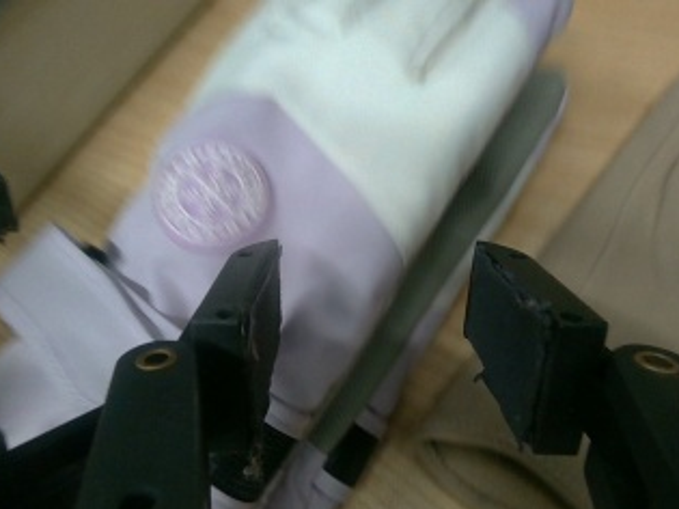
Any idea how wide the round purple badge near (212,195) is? Approx. 2.5 centimeters.
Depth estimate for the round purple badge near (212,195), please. Approx. 10.5 centimeters.
